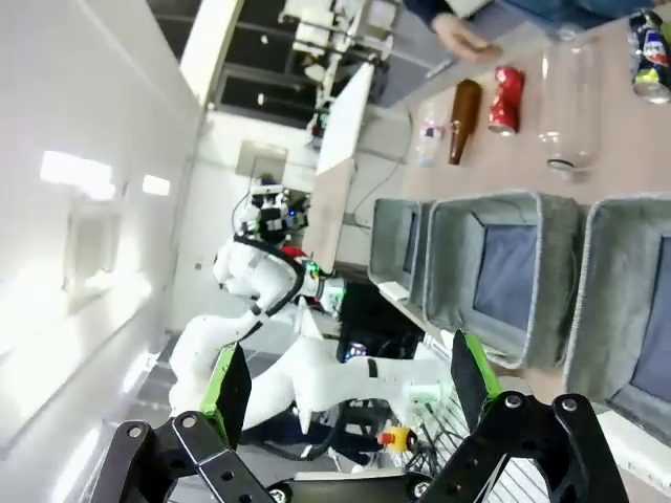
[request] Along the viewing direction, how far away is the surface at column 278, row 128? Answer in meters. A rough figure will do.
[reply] 4.91 m or so.
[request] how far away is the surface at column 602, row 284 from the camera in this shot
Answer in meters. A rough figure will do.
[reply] I'd estimate 0.33 m.
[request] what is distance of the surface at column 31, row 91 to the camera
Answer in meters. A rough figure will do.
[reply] Maybe 1.53 m.
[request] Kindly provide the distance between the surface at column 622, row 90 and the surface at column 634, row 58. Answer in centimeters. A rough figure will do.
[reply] Around 7 cm.
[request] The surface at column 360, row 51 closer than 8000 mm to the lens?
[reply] yes
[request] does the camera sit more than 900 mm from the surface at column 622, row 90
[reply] no
